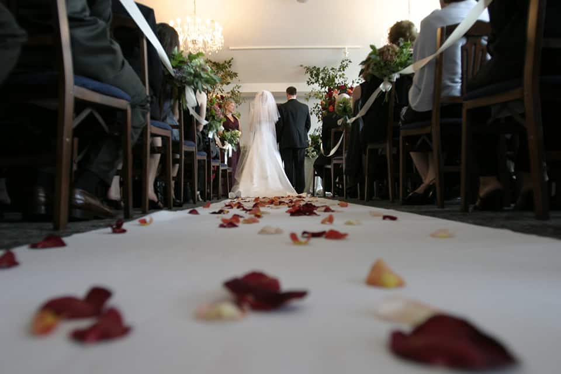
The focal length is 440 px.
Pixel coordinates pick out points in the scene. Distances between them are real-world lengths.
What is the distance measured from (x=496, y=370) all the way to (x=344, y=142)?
4642 mm

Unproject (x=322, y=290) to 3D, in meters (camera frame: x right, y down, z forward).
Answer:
(0.05, 0.14, 0.58)

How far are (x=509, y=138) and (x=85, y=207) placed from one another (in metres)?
2.33

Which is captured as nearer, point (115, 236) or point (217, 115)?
point (115, 236)

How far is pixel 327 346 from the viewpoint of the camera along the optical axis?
1.25 ft

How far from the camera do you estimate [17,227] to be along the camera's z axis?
1484 mm

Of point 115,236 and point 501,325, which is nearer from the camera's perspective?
point 501,325

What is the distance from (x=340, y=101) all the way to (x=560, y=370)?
499cm

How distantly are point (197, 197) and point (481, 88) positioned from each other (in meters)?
2.72

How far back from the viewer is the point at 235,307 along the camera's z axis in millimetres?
466

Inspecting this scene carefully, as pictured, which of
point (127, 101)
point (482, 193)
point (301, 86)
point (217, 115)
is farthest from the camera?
point (301, 86)

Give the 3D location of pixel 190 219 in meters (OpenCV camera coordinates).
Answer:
(-0.36, 0.13, 1.80)

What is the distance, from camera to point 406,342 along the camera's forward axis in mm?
336

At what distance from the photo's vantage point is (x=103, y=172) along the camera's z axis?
1.83m

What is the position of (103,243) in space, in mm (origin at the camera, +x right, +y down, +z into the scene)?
(-414, 133, 1037)

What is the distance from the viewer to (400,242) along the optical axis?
3.45ft

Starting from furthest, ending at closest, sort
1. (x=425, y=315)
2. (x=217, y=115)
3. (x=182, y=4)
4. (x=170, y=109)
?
(x=182, y=4) → (x=217, y=115) → (x=170, y=109) → (x=425, y=315)

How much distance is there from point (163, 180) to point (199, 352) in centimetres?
312

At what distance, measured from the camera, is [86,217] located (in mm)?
1683

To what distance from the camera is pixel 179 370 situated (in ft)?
1.10

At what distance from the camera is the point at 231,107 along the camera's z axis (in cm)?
700

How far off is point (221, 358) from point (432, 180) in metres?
2.78
